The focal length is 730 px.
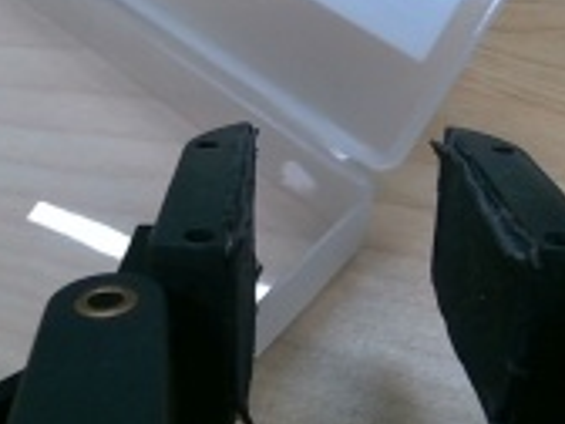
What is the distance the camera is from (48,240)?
0.141 meters

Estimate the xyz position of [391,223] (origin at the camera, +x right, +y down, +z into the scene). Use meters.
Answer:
(0.020, 0.002, 0.134)

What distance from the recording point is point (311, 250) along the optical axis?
0.133 m

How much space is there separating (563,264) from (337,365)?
6.3cm

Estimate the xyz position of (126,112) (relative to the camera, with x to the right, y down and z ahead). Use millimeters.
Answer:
(-34, -22, 158)

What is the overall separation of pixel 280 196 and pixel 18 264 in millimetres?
51

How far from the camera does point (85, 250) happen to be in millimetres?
139

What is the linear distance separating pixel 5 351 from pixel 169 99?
0.065 m

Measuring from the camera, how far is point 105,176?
149 millimetres

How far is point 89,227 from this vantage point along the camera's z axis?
0.143 m

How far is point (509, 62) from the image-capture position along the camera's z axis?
164mm

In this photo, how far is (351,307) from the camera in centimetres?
13.3

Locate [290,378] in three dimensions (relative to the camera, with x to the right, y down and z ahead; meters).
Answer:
(0.001, 0.028, 0.126)

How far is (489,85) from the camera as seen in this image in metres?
0.160

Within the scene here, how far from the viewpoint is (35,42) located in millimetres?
169
